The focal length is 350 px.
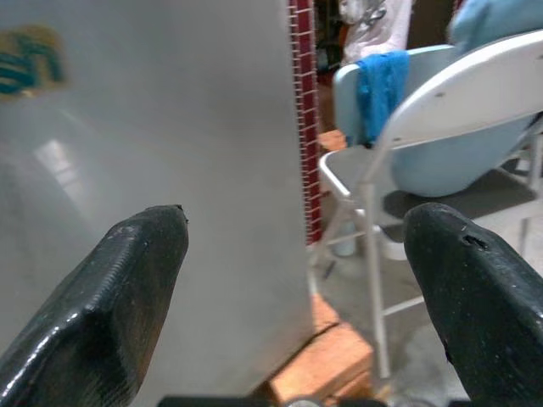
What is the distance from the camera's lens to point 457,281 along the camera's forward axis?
0.076 metres

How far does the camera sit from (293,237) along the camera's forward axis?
54.6cm

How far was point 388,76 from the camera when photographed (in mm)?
844

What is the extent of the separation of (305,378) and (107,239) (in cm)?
69.9

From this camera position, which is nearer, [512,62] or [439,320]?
[439,320]

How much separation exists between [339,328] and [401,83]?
2.004 ft

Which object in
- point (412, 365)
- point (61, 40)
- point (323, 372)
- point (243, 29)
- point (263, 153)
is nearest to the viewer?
point (61, 40)

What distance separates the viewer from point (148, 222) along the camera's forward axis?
0.080 meters

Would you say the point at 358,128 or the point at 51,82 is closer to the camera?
the point at 51,82

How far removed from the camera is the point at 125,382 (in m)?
0.066

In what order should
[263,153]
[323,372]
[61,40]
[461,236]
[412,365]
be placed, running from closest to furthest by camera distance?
[461,236] < [61,40] < [263,153] < [323,372] < [412,365]

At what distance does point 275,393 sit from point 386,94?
0.720 m

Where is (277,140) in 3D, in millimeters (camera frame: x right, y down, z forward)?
(4, -79, 439)

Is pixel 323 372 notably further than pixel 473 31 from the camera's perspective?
Yes

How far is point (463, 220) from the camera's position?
0.080 m

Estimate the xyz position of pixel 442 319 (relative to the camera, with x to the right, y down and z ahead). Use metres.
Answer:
(0.041, 0.028, 0.084)

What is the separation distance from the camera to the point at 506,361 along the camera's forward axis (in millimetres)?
61

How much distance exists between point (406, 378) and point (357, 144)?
60.7cm

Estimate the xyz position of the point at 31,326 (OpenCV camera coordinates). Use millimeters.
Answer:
(-40, 20, 56)

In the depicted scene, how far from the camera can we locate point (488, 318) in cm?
6.6

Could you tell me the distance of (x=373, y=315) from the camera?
77.4 centimetres

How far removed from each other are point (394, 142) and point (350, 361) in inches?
17.56

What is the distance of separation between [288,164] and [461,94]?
0.267 meters
